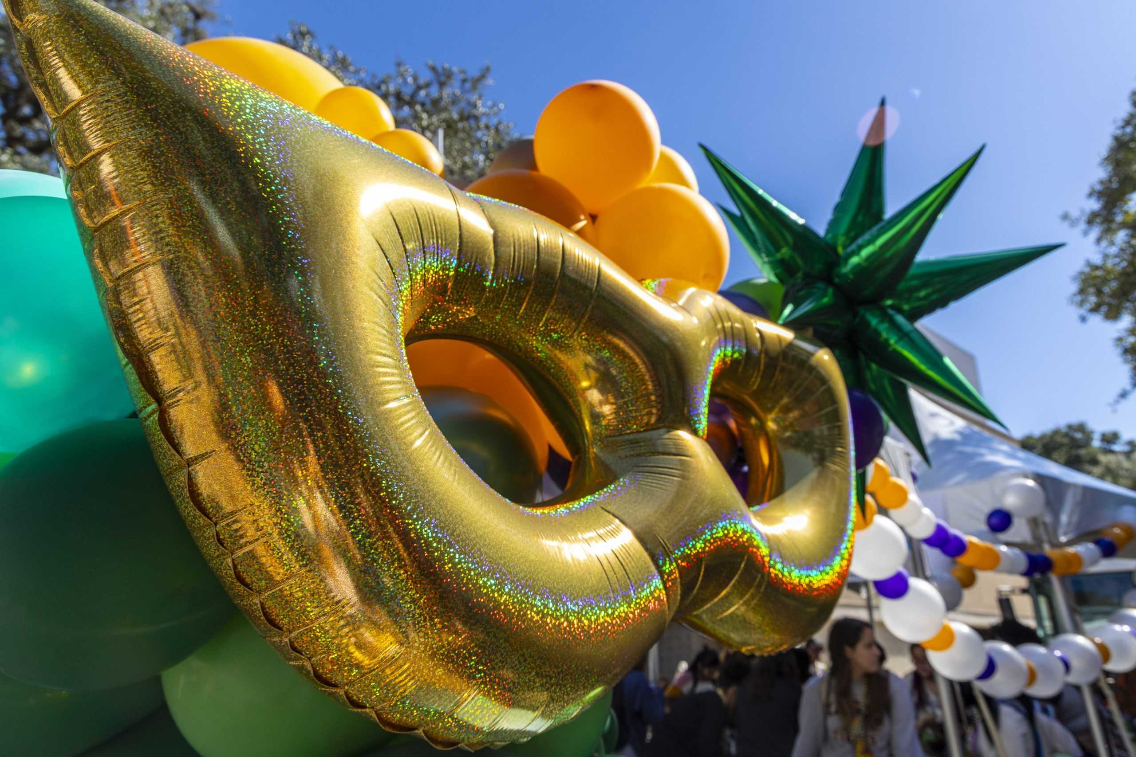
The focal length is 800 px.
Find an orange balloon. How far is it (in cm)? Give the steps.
Pixel: (270, 67)
Edges: (191, 42), (335, 88)
Apparent size = sqrt((335 - 191)^2 + (88 - 42)^2) = 151 px
Physical size ≈ 21.4 cm
Distance = focal length * physical size / apparent size = 800 * 21.4 / 151 = 113.4 cm
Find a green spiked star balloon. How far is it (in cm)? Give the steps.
Pixel: (869, 278)
Edges: (702, 145), (999, 421)
Apparent size = sqrt((999 - 702)^2 + (421 - 145)^2) = 405 px
Physical size ≈ 68.5 cm
Distance = focal length * physical size / apparent size = 800 * 68.5 / 405 = 135.3 cm
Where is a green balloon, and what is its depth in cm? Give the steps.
Pixel: (487, 441)
Edges: (434, 387), (540, 497)
Apparent size = sqrt((540 - 434)^2 + (497 - 387)^2) = 153 px
Physical size ≈ 17.8 cm
Distance = focal length * physical size / apparent size = 800 * 17.8 / 153 = 93.1 cm
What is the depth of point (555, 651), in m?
0.667
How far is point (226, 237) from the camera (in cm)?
58.3
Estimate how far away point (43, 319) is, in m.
0.769
